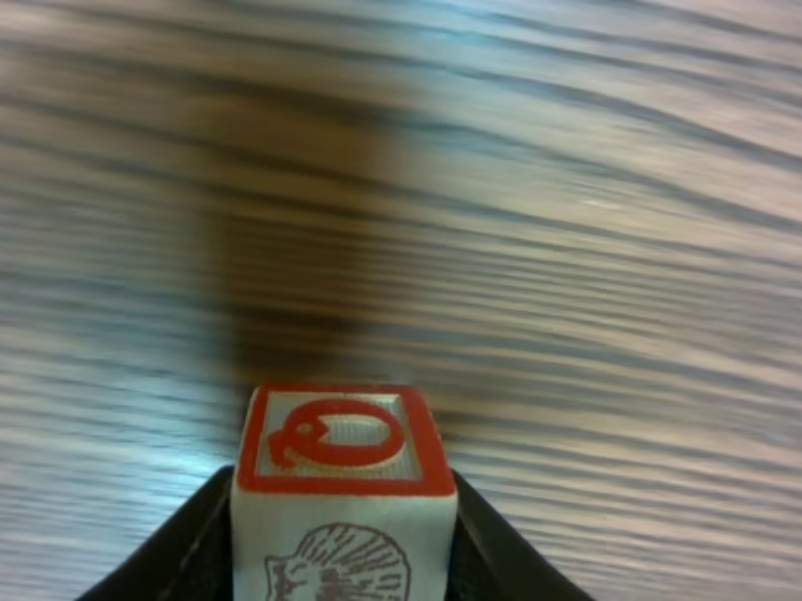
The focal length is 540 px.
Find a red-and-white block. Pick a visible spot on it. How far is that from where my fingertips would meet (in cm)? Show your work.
Where the fingertips would meet: pixel (333, 497), depth ≈ 9.5 cm
Red-and-white block: pixel (345, 498), depth ≈ 7.0 cm
Ahead = object depth − fingertip depth = 7.0 − 9.5 = -2.5 cm
Right of the fingertips ≈ 0.2 cm
Down from the fingertips ≈ -0.9 cm
Distance = √(ahead² + right² + down²) = √((-2.5)² + 0.2² + (-0.9)²) = 2.7 cm
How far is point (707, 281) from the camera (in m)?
0.093
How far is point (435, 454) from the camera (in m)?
0.079
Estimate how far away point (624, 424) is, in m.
0.102
